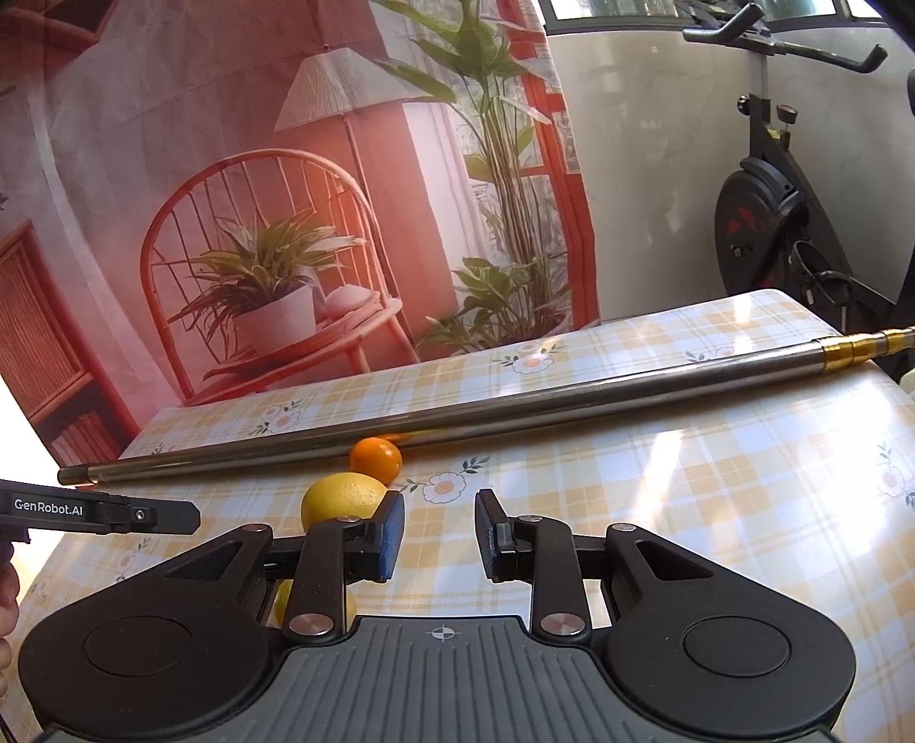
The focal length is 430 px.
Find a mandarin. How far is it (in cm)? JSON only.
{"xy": [376, 459], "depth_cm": 30.7}
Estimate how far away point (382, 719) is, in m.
0.039
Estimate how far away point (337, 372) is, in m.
0.755
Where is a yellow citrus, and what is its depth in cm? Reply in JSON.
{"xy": [343, 500], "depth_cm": 24.5}
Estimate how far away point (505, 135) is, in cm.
71.8
